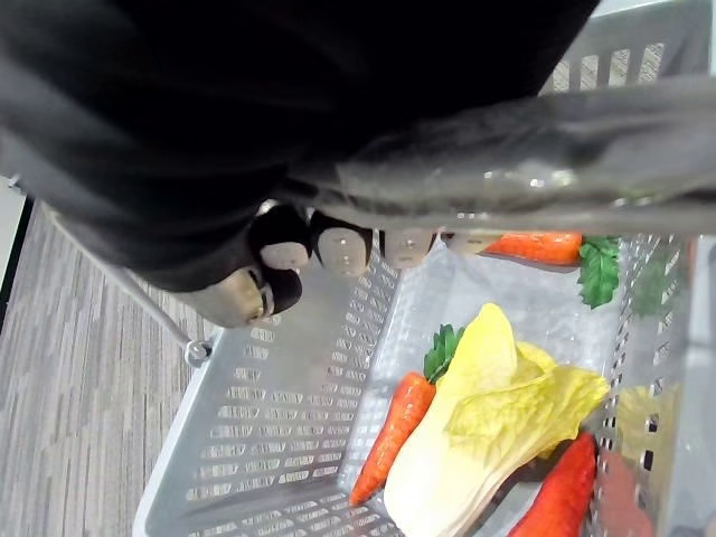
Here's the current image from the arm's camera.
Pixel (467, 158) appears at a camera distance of 5.7cm.
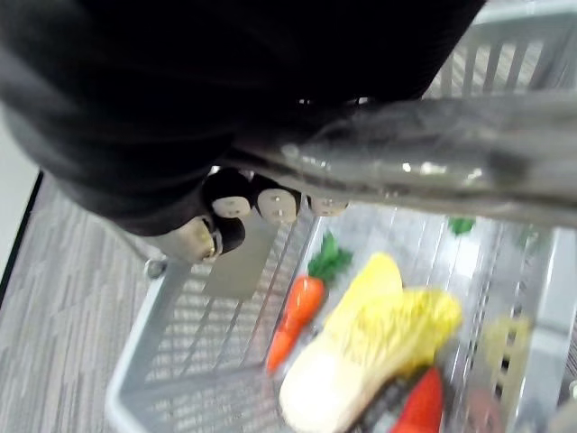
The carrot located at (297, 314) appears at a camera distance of 32.5cm.
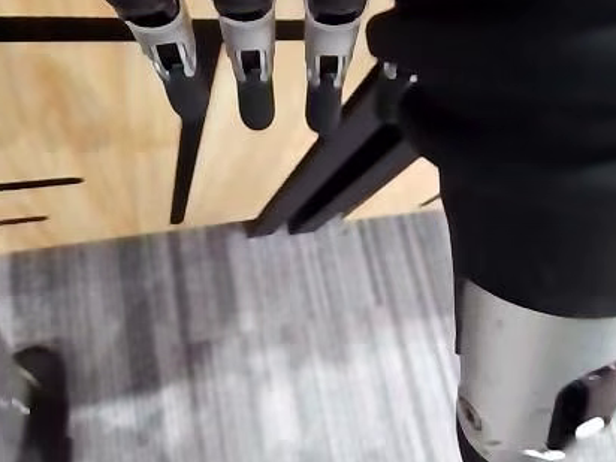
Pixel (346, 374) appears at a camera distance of 70.0cm.
